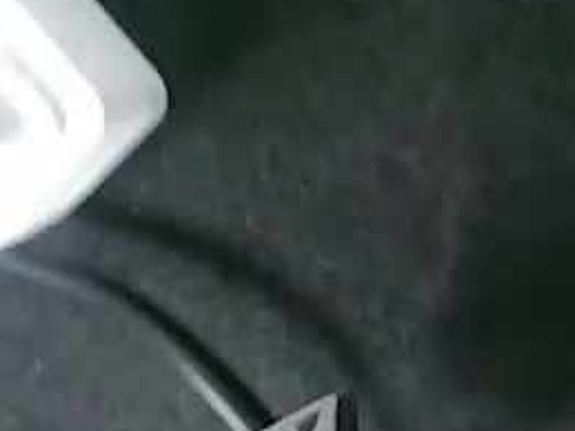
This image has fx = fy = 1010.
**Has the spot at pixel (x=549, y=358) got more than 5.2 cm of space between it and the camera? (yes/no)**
Yes.

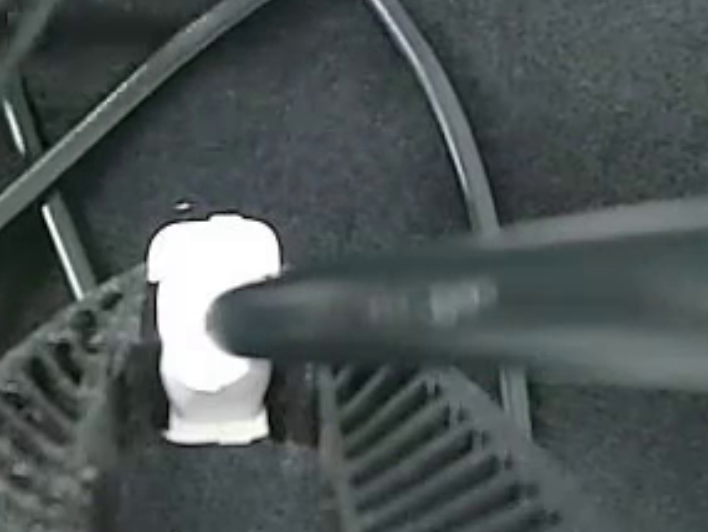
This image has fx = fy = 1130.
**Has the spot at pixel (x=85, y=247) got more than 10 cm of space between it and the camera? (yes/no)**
Yes.

